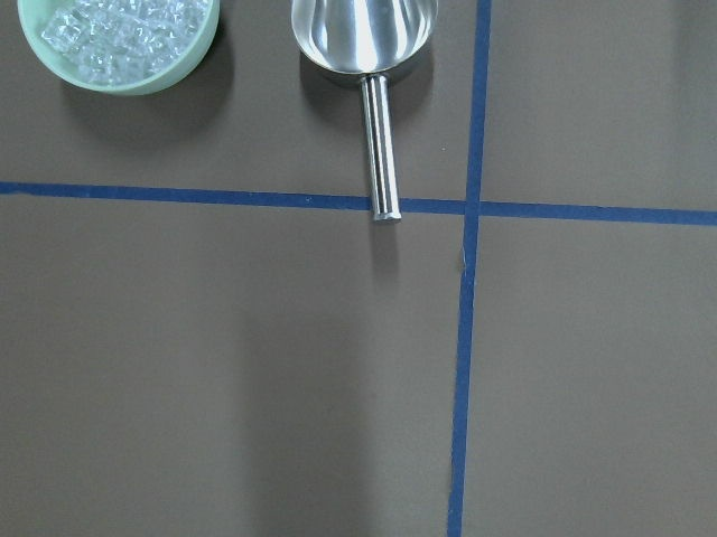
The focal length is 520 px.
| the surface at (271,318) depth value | 378 mm |
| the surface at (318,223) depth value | 377 mm |
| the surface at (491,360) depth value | 364 mm |
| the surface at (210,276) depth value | 382 mm |
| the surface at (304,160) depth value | 378 mm |
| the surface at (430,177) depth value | 370 mm |
